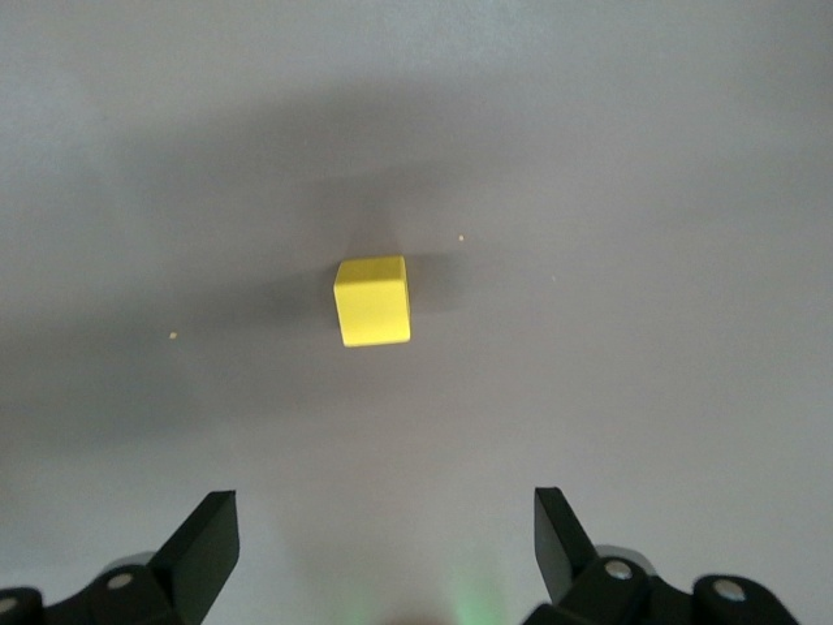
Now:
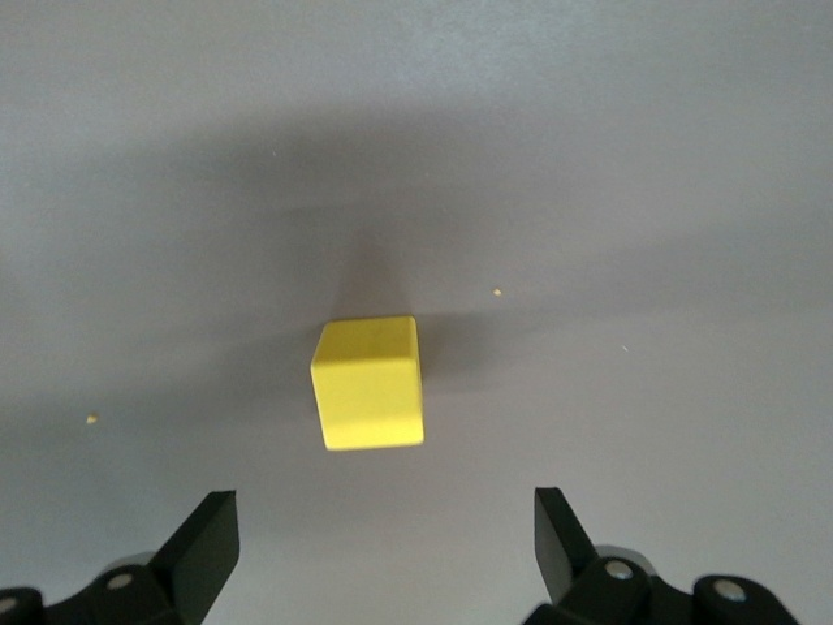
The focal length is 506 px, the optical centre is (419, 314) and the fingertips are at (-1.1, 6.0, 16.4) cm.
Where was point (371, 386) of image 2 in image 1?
[375, 300]
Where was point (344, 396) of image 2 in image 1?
[356, 307]
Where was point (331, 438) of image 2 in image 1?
[347, 337]
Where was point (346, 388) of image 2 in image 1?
[358, 302]
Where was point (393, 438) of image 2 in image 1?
[390, 337]
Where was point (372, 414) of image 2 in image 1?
[376, 320]
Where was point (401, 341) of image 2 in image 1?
[394, 270]
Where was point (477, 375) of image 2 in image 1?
[449, 299]
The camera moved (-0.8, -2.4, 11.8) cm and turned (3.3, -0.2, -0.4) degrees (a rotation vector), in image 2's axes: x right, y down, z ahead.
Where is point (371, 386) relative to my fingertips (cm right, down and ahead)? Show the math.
Match in image 1: (375, 300)
Lens distortion: small
Without the rotation = (375, 300) rotated by (-3.3, 0.2, 0.4) degrees = (377, 329)
Shift in y = 329 − 386 = -57 px
Pixels from centre = 329 − 314 = 15 px
Depth = (focal length × move down − pixels from centre × move ahead) ÷ shift = (506 × (-2.4) − 15 × 11.8) ÷ (-57) = (-1214.4 − 177) ÷ (-57) = -1391.4 ÷ (-57) = 24.4 cm
Right of the camera = (x − centre x) × depth ÷ focal length = (371 − 419) × 24.4 ÷ 506 = -2.3 cm
Down from the camera = (y − centre y) × depth ÷ focal length = (386 − 314) × 24.4 ÷ 506 = 3.5 cm
From the fingertips = (right, down, depth) − fingertips = (-2.3, 3.5, 24.4) − (-1.1, 6.0, 16.4) = (-1.2, -2.5, 8.0) cm
Would closing now pinch that exact spot? no
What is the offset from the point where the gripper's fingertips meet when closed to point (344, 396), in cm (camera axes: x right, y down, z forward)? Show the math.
Match in image 1: (356, 307)
Lens distortion: small
Without the rotation = (356, 307) rotated by (-3.3, 0.2, 0.4) degrees = (358, 336)
Shift in y = 336 − 396 = -60 px
Pixels from centre = 336 − 314 = 22 px
Depth = (focal length × move down − pixels from centre × move ahead) ÷ shift = (506 × (-2.4) − 22 × 11.8) ÷ (-60) = (-1214.4 − 259.6) ÷ (-60) = -1474 ÷ (-60) = 24.6 cm
Right of the camera = (x − centre x) × depth ÷ focal length = (344 − 419) × 24.6 ÷ 506 = -3.6 cm
Down from the camera = (y − centre y) × depth ÷ focal length = (396 − 314) × 24.6 ÷ 506 = 4.0 cm
From the fingertips = (right, down, depth) − fingertips = (-3.6, 4.0, 24.6) − (-1.1, 6.0, 16.4) = (-2.5, -2.0, 8.2) cm
Would closing now pinch that exact spot? no
